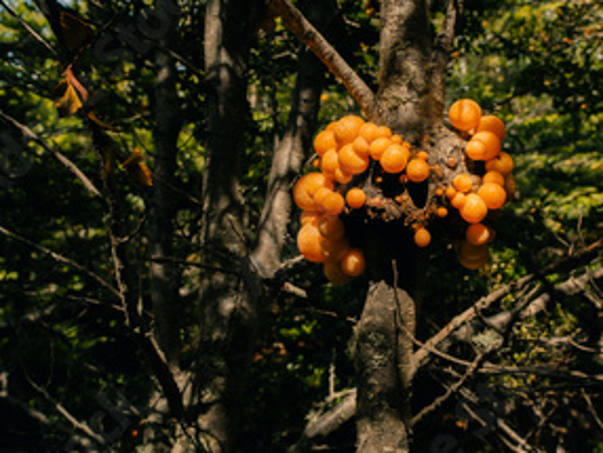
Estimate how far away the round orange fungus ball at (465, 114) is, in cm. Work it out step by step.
Opposite edges: (465, 98), (465, 133)
Real span ≈ 4.3 cm
Span in the image = 133 - 98 = 35 px
Focal length ≈ 610 px
Distance from the camera = focal length * real span / span in the image = 610 * 4.3 / 35 = 74.9 cm
